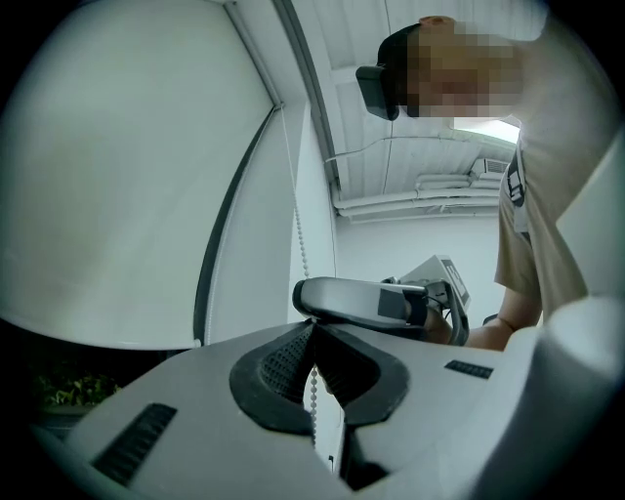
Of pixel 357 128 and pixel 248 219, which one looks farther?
pixel 357 128

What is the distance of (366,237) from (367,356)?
2109 mm

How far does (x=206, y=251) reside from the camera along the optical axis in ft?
1.07

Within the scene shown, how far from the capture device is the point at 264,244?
0.36 meters

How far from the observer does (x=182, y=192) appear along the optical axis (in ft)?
0.83

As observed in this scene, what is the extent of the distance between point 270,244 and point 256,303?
0.464 feet

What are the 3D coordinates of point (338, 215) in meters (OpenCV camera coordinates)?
(0.371, -0.560, 2.252)

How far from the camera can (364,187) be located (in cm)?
199.9

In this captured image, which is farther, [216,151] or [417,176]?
[417,176]

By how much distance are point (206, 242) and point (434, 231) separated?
2544 millimetres

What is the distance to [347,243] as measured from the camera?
2057 millimetres

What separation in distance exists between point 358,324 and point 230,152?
60.3cm

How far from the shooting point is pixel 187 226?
0.892 ft

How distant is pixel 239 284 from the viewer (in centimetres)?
33.6

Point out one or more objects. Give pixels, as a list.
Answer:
- white roller blind [118,177]
- white bead chain [298,226]

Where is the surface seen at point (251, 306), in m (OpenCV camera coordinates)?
(-0.142, 0.124, 0.307)

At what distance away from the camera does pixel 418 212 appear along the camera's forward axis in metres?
1.93

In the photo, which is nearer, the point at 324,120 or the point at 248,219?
the point at 248,219
